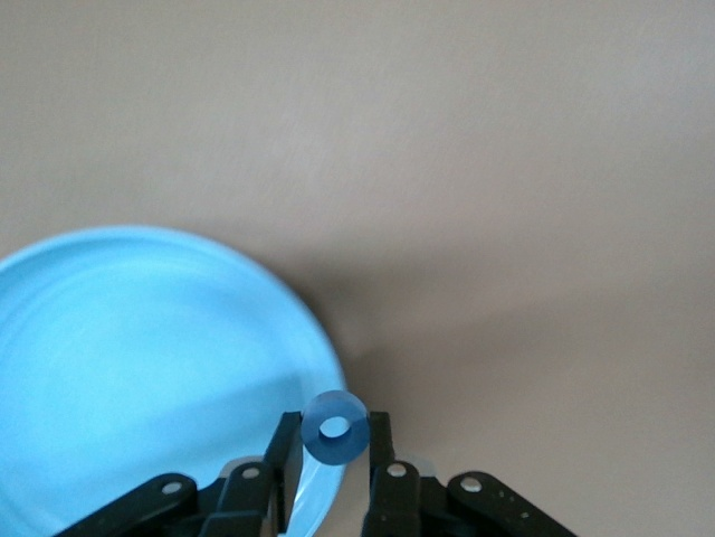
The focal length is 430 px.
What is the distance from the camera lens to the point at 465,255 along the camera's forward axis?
0.235 metres

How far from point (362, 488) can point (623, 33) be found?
28.7cm

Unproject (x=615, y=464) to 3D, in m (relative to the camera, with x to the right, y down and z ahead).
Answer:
(0.154, 0.116, 0.260)

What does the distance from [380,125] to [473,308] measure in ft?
0.358

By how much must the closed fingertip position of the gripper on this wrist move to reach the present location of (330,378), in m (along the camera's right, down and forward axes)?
(-0.005, -0.011, 0.047)

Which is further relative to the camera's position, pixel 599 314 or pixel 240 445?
pixel 599 314

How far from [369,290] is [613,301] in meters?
0.143

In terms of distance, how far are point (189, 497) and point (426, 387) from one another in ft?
0.511

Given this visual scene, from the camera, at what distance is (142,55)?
0.204 metres

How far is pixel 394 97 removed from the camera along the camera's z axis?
0.722 feet

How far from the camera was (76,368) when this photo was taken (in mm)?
212

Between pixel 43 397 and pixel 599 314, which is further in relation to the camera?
pixel 599 314

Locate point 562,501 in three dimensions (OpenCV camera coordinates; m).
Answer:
(0.122, 0.138, 0.259)

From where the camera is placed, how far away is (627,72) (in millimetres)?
233

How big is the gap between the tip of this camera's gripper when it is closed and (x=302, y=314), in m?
0.062

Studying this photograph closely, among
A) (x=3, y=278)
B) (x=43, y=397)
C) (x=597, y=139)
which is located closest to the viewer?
(x=3, y=278)

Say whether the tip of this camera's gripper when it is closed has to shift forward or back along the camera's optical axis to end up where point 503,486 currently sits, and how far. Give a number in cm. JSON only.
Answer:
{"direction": "back", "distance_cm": 5.4}

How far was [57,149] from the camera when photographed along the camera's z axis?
0.673ft

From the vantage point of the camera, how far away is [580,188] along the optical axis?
23.8cm

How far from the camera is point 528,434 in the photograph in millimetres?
252

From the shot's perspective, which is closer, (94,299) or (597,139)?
(94,299)

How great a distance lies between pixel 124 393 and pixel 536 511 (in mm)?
197

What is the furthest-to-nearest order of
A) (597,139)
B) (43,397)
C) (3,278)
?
(597,139) → (43,397) → (3,278)

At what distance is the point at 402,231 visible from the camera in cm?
22.9

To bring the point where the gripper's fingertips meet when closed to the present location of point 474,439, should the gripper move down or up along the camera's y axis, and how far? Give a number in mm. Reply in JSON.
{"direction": "down", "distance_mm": 33}

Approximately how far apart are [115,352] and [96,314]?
2.1 cm

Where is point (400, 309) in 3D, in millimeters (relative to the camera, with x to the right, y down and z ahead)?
(21, 19, 234)
